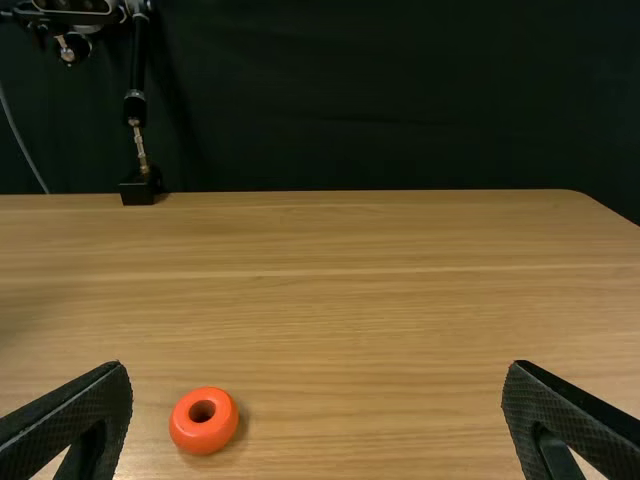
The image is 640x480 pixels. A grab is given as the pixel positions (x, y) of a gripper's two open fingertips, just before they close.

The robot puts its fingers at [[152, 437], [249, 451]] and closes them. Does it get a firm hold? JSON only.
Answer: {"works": true}

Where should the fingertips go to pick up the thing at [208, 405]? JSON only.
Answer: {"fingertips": [[154, 445], [254, 410]]}

